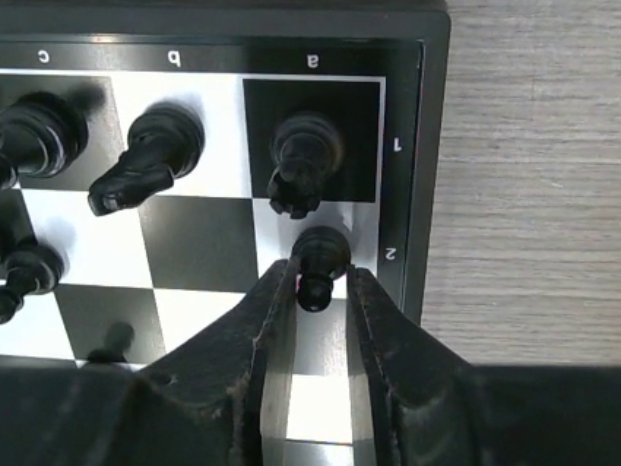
Moving the board at <433, 152> the greatest distance sideways to touch a side border, which border, left or right, would it touch?
Left
If the photo were flipped upside down, which of the corner rook or the black pawn would end up nearer the top edge?
The black pawn
